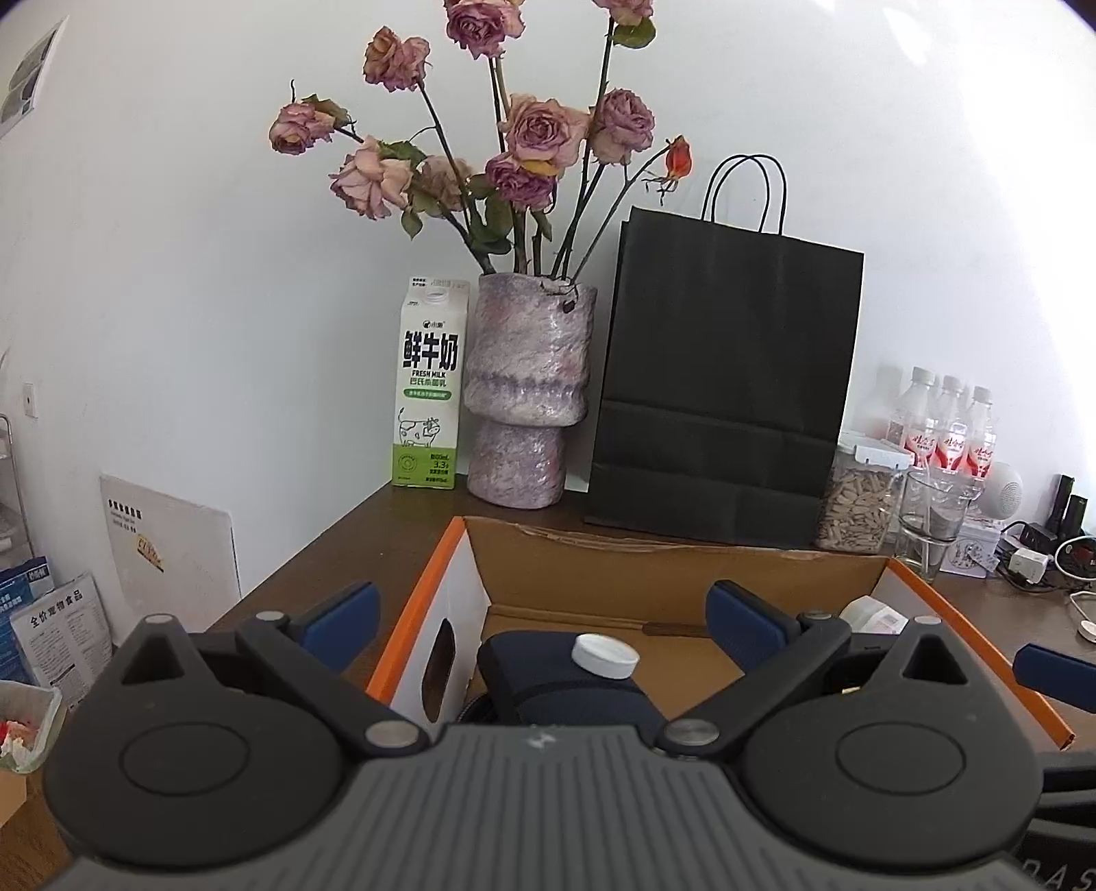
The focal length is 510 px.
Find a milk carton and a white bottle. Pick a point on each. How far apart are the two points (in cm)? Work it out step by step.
Milk carton: pixel (436, 308), depth ≈ 52.5 cm
White bottle: pixel (915, 425), depth ≈ 51.9 cm
Gap across the image ≈ 59.5 cm
Depth gap = 52.5 - 51.9 = 0.6 cm
Total distance = √(gap across the image² + depth gap²) = √(59.5² + 0.6²) = 59.5 cm
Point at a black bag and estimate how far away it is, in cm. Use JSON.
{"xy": [732, 329], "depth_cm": 47.9}
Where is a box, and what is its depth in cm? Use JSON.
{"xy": [492, 576], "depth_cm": 34.0}
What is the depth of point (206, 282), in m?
0.65
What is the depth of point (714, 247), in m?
0.47
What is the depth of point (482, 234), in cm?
47.1
